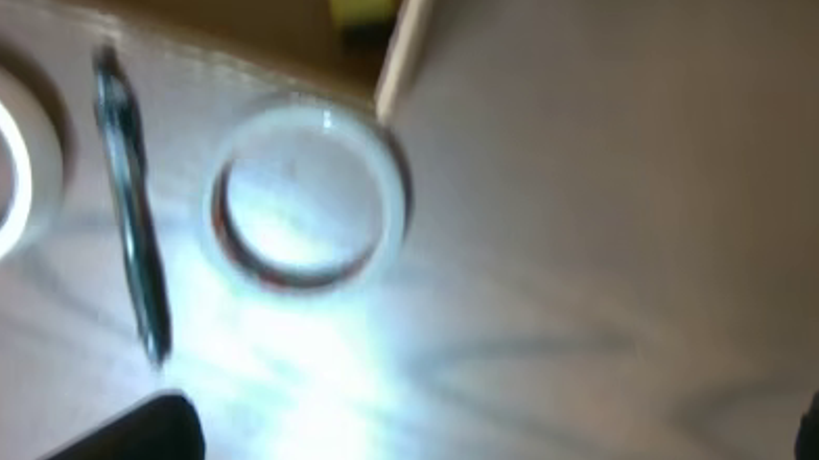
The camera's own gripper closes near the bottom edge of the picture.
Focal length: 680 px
Find: distance between gripper tips and the dark pen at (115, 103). In cm, please. No need to be exact.
Answer: 27
